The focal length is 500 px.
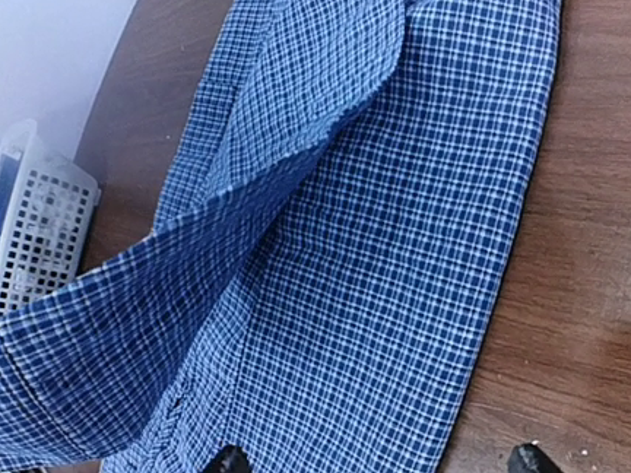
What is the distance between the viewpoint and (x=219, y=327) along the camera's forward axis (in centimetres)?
30.5

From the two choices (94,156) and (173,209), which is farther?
(94,156)

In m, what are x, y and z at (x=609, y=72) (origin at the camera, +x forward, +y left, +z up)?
(0.190, -0.134, 0.075)

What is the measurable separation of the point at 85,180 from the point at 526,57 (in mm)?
461

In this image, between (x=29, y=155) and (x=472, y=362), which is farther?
(x=29, y=155)

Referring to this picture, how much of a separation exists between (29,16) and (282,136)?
57.3 centimetres

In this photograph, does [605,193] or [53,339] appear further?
[605,193]

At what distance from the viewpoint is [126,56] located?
60.8cm

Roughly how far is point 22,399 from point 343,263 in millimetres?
162

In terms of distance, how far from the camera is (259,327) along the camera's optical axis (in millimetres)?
276

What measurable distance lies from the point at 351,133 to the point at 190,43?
0.995 ft

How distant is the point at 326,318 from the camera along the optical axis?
253 millimetres

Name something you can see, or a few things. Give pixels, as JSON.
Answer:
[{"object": "raised sleeve", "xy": [117, 317]}]

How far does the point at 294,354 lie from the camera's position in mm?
261

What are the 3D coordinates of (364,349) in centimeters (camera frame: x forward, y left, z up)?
(23.9, -2.3, -5.6)

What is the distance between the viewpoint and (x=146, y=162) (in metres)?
0.466

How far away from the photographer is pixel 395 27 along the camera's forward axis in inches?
9.41

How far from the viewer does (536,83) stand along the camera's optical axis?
0.205 metres
